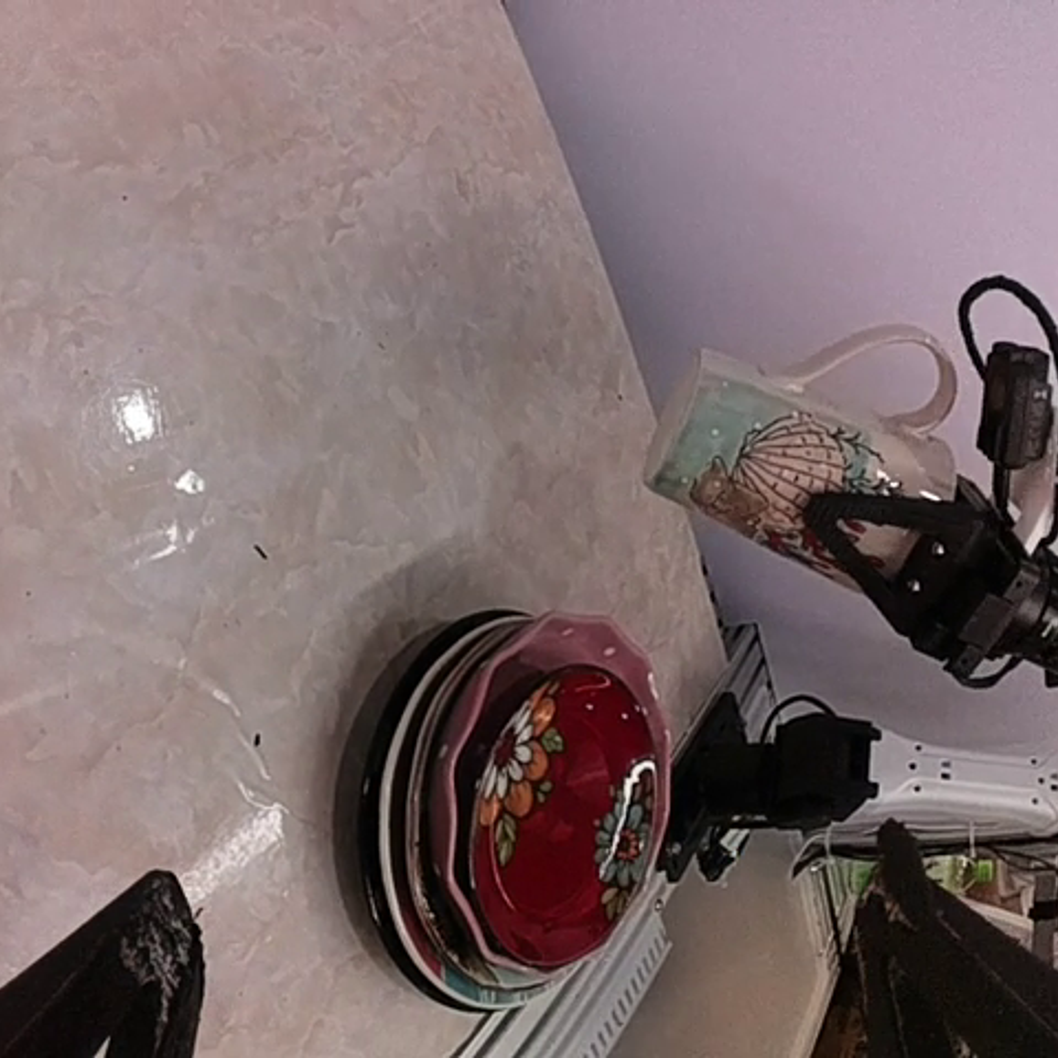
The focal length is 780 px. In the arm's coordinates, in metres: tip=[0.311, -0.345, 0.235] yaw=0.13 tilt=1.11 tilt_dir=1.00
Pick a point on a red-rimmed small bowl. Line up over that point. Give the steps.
Red-rimmed small bowl: pixel (563, 836)
Where the gripper would land: (17, 798)
Error right in the image ≈ 0.258 m
Error up in the image ≈ -0.020 m
Image right, in the arm's axes = (cos(yaw), sin(yaw)) = (cos(0.13), sin(0.13)) = (0.992, 0.130)
Image up, in the arm's axes = (-sin(yaw), cos(yaw)) = (-0.130, 0.992)
Move = error right × image right + error up × image up = 0.258 × (0.992, 0.130) + (-0.020) × (-0.130, 0.992) = (0.259, 0.014) m
New position = tip + move = (0.311, -0.345) + (0.259, 0.014) = (0.570, -0.331) m
Distance to move = √(0.259² + 0.014²) = 0.259 m
Lined up already (within 0.02 m)? 0.259 ≥ 0.02, so no
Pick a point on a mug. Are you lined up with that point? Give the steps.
Mug: pixel (748, 441)
Where the gripper would land: (17, 798)
Error right in the image ≈ 0.226 m
Error up in the image ≈ 0.154 m
Image right, in the arm's axes = (cos(yaw), sin(yaw)) = (cos(0.13), sin(0.13)) = (0.992, 0.130)
Image up, in the arm's axes = (-sin(yaw), cos(yaw)) = (-0.130, 0.992)
Move = error right × image right + error up × image up = 0.226 × (0.992, 0.130) + 0.154 × (-0.130, 0.992) = (0.204, 0.182) m
New position = tip + move = (0.311, -0.345) + (0.204, 0.182) = (0.515, -0.163) m
Distance to move = √(0.204² + 0.182²) = 0.273 m
Lined up (within 0.02 m)? 0.273 ≥ 0.02, so no
